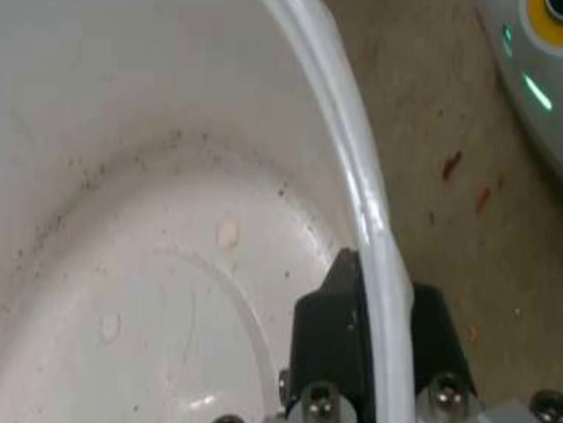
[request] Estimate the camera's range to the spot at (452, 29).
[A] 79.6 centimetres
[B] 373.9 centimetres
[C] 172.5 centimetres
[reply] A
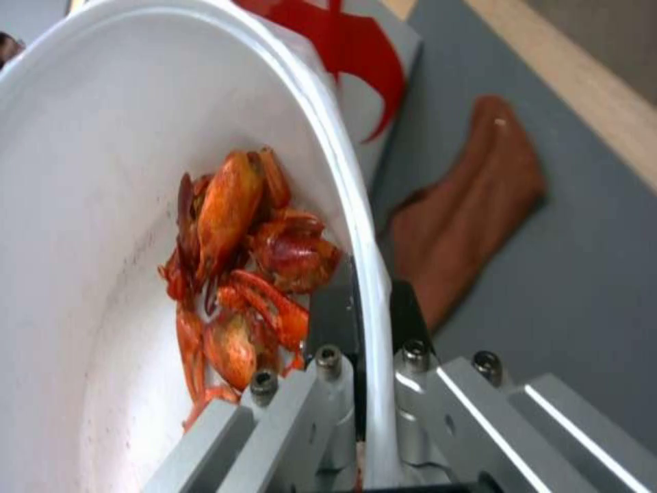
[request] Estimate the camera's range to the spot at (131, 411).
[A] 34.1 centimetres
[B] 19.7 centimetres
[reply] B
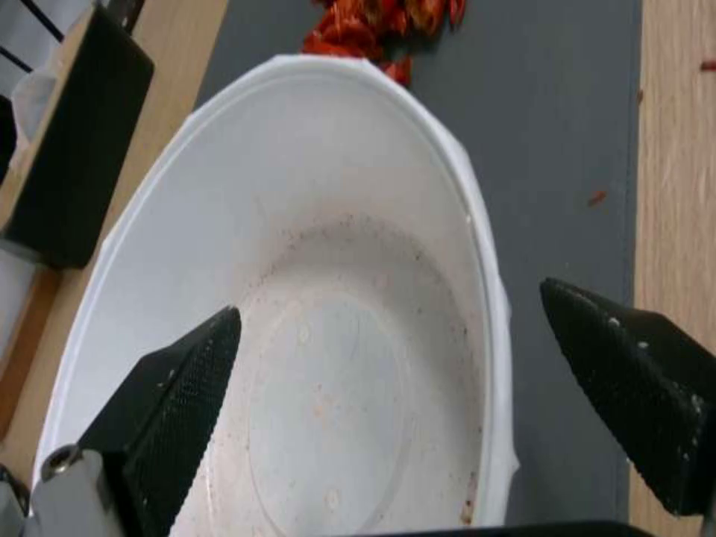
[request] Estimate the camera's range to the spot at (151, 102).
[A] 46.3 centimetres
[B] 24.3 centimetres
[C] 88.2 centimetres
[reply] A
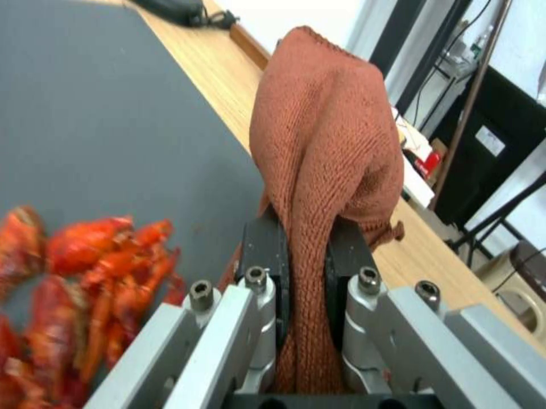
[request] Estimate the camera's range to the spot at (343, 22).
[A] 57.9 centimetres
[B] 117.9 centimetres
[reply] A
